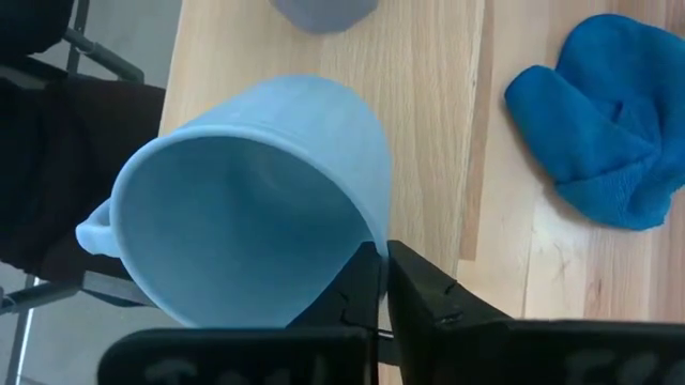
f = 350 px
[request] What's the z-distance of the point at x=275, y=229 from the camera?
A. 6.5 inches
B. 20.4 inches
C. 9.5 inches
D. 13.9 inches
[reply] A
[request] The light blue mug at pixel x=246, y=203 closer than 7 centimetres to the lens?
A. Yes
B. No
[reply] B
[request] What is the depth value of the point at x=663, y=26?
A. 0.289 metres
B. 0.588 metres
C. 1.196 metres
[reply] A
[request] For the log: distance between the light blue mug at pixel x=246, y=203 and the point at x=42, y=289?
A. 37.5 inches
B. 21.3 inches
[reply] A
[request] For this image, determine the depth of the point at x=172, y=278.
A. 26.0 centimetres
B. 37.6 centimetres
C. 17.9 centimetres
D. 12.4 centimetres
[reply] D
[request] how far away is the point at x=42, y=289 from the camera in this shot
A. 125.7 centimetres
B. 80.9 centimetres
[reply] B
